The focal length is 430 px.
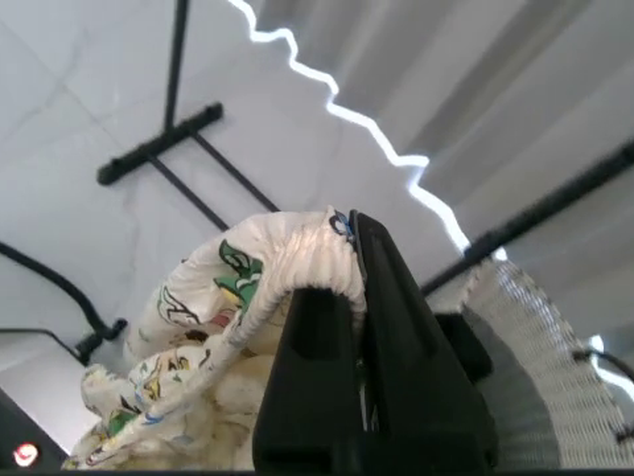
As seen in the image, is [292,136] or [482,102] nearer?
[482,102]

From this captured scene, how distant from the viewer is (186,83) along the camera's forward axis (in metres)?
1.234

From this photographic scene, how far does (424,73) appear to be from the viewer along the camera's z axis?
1.056 meters

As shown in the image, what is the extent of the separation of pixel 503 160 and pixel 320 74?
0.592 metres

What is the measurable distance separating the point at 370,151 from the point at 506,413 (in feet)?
2.665

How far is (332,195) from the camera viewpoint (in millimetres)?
1254

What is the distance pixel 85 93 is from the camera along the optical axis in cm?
110.2

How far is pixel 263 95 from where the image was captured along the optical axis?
1.311 meters

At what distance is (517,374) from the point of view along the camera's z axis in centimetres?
85.6

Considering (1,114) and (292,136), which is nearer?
(1,114)

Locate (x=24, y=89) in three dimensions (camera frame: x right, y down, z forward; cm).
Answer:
(-73.1, -37.2, 104.2)

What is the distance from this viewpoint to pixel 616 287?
105.4cm

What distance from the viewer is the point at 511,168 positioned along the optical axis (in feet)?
3.438

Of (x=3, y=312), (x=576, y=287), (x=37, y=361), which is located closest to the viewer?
(x=37, y=361)

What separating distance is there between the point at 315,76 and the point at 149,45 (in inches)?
19.84

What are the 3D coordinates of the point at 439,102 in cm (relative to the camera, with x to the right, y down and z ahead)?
(30.7, -34.1, 107.5)

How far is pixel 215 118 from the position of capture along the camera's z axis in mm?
1208

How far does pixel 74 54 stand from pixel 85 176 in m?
0.385

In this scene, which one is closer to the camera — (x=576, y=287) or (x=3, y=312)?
(x=3, y=312)

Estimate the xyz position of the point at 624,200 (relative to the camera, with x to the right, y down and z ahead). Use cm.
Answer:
(68.1, -8.3, 94.4)

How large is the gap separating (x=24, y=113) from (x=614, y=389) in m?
1.367

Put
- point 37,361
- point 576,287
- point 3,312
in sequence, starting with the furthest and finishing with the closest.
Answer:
1. point 576,287
2. point 3,312
3. point 37,361

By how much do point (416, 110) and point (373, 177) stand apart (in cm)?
26.3
